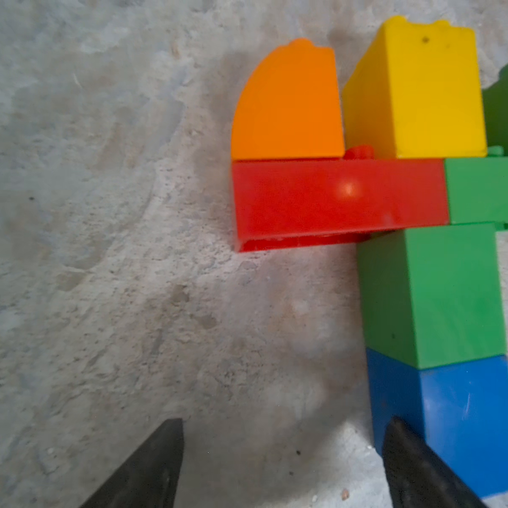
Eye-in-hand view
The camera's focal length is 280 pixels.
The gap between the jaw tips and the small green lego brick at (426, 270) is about 7 cm.
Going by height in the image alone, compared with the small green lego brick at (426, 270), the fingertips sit lower.
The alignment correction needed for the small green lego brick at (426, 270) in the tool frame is 4 cm to the right and 5 cm up.
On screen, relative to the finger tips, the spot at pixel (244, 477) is lower.
